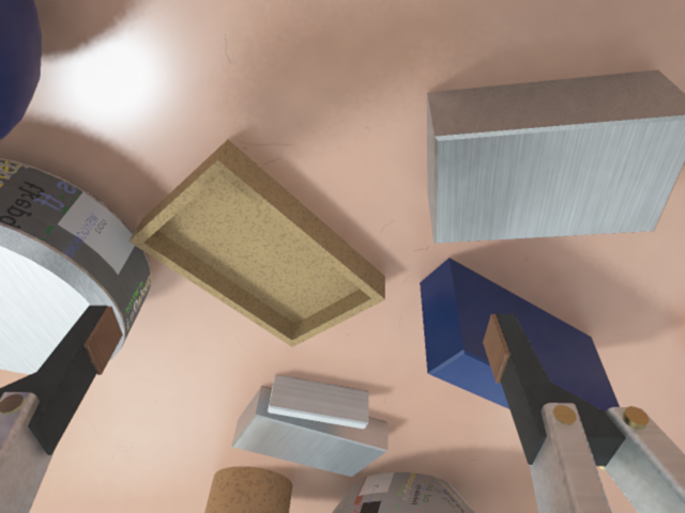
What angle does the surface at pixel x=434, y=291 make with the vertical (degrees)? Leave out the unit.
0

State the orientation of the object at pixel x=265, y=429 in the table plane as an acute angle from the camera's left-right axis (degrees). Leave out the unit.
26

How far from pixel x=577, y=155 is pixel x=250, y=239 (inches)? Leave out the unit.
4.2

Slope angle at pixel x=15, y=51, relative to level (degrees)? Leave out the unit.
90

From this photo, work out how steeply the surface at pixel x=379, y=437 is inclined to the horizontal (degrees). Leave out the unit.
90

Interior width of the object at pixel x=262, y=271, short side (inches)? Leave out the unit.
1.7

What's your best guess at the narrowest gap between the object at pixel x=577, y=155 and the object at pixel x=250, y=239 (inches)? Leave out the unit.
1.4

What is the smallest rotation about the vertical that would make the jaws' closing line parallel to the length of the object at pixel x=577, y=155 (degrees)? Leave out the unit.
9

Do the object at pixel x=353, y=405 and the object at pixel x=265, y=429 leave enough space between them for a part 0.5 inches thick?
no

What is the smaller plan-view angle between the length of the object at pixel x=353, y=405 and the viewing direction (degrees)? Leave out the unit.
80

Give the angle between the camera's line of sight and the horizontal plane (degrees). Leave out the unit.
46

